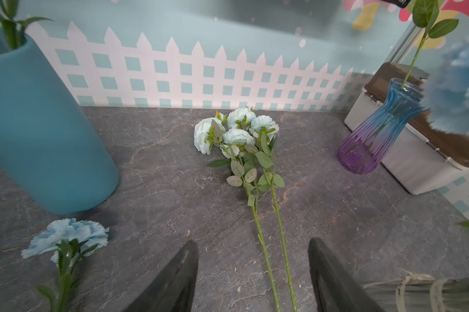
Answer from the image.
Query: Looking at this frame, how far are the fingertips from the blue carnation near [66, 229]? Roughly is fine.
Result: approx. 25 cm
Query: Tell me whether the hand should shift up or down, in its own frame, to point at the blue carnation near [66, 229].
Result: down
